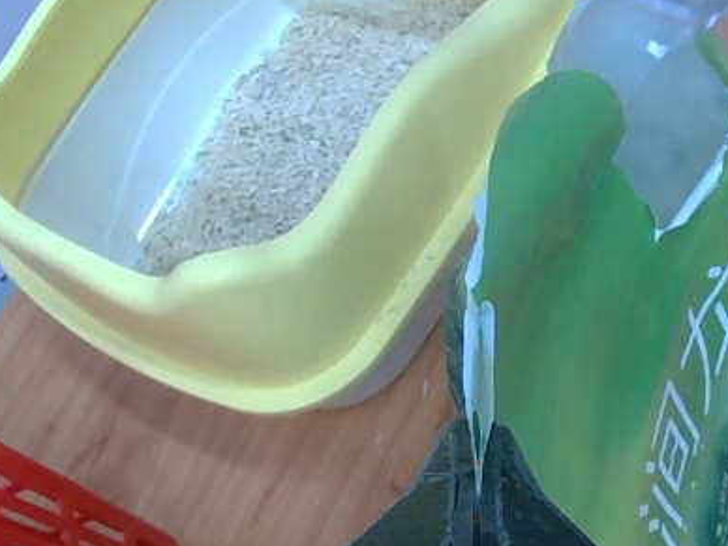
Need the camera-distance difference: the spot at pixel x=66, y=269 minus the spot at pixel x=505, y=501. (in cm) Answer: 29
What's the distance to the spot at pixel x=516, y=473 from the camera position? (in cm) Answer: 11
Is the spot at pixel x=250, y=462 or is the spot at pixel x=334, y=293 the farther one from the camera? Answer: spot at pixel x=250, y=462
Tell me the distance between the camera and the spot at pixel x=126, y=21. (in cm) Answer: 54
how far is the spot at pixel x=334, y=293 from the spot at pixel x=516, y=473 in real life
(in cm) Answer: 26
